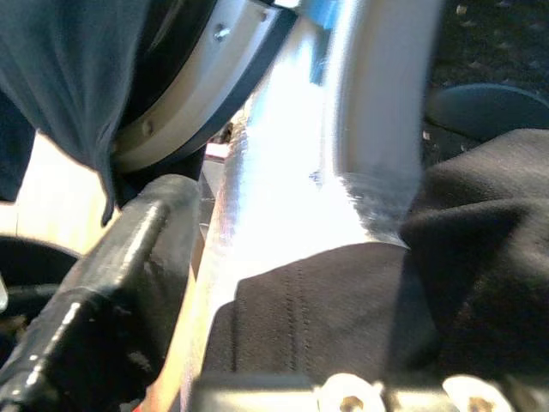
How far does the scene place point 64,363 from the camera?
0.061 m

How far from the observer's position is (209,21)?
0.628 ft

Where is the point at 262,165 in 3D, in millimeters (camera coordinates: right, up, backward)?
(-8, 22, -213)

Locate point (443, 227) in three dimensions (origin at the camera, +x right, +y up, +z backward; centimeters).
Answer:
(4.4, -0.7, -8.8)

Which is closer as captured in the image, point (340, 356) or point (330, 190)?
point (340, 356)

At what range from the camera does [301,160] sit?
0.629 feet

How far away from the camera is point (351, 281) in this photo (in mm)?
104

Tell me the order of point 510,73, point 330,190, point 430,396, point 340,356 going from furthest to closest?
point 510,73 > point 330,190 > point 340,356 > point 430,396

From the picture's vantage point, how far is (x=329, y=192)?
0.587ft

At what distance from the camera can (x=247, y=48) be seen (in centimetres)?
19.7

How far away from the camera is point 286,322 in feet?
0.309

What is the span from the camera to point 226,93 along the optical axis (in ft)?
0.634

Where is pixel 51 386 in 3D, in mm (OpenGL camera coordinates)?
(-37, -31, -57)

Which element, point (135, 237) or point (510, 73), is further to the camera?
point (510, 73)

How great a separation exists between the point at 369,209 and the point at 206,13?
138 mm

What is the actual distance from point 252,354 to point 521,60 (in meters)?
0.411

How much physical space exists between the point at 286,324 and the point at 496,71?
37.6 cm

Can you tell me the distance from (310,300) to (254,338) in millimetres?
19

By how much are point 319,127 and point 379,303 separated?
11.0cm

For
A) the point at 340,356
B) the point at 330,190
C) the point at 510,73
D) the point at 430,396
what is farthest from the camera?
the point at 510,73

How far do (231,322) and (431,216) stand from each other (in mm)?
65

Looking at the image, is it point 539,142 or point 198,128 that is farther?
point 198,128

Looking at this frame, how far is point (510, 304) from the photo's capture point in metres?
0.068
